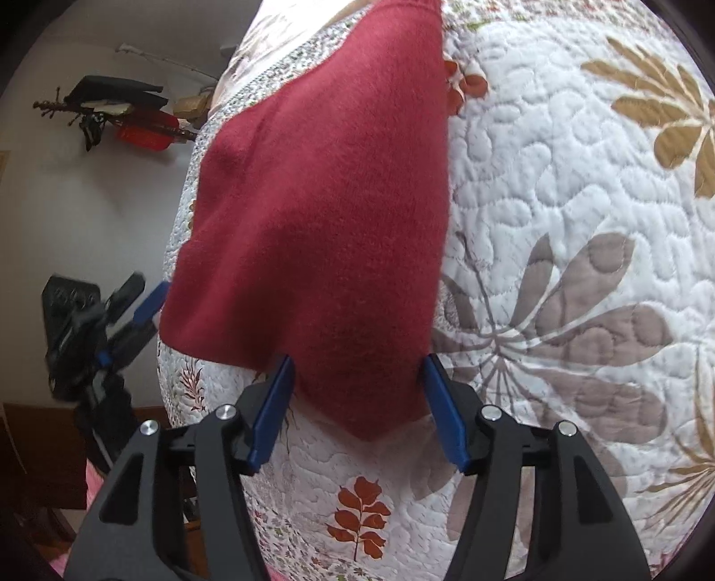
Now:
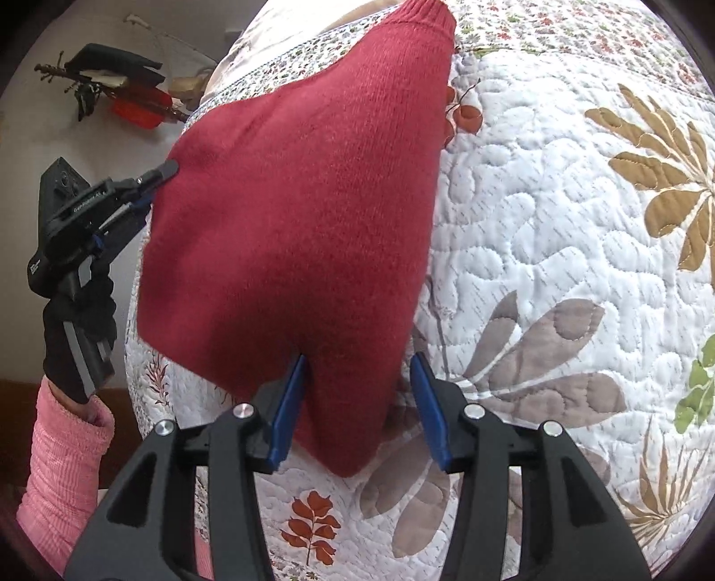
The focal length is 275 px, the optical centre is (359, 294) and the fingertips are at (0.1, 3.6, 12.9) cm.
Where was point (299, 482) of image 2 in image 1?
[345, 469]
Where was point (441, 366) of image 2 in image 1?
[485, 318]
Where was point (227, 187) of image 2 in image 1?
[248, 181]
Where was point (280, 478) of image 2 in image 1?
[324, 467]
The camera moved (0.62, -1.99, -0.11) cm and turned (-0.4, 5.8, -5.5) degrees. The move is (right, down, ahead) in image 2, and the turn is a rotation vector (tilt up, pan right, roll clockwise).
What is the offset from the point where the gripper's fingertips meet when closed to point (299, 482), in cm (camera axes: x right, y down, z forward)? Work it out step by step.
Same point in image 1: (345, 469)
Lens distortion: too large to triangulate
Depth ≈ 16.7 cm
Right of the camera ≈ -4.5 cm
Down from the camera ≈ 14.2 cm
Offset = (right, down, depth) - fingertips = (-4.5, 14.2, 16.7) - (0.1, 3.6, 12.9) = (-4.6, 10.6, 3.8) cm
Between the fingers? no
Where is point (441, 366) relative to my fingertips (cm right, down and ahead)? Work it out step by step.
Same point in image 1: (485, 318)
Lens distortion: small
With the camera's turn undone = (485, 318) rotated by (0.4, -5.8, 5.5) degrees = (450, 325)
Disparity in y = 325 - 366 = -41 px
Pixels from centre = 325 - 294 = 31 px
Depth = (focal length · move down - pixels from centre · move ahead) / disparity = (275 · (-1.99) - 31 · (-0.11)) / (-41) = (-547.25 - (-3.41)) / (-41) = -543.84 / (-41) = 13.3 cm
Right of the camera ≈ 4.2 cm
Down from the camera ≈ 3.7 cm
Offset = (right, down, depth) - fingertips = (4.2, 3.7, 13.3) - (0.1, 3.6, 12.9) = (4.1, 0.1, 0.4) cm
Between the fingers? maybe
